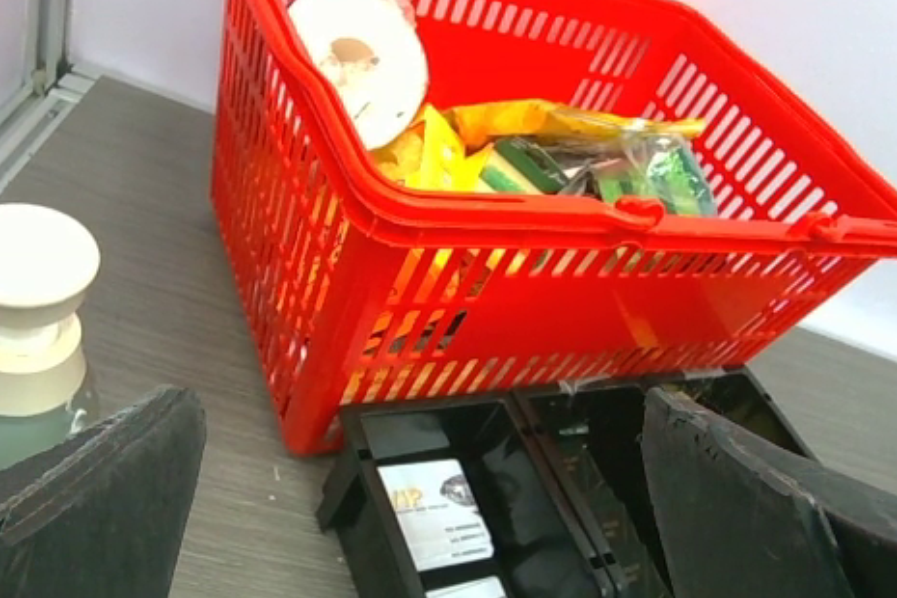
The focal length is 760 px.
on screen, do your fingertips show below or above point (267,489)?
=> The fingertips appear above point (267,489) in the image.
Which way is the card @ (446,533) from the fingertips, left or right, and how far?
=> It comes to 10 mm right.
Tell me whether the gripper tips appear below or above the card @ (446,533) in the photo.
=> In the photo, the gripper tips are above the card @ (446,533).
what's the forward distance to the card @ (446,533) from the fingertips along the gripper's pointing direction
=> 111 mm.
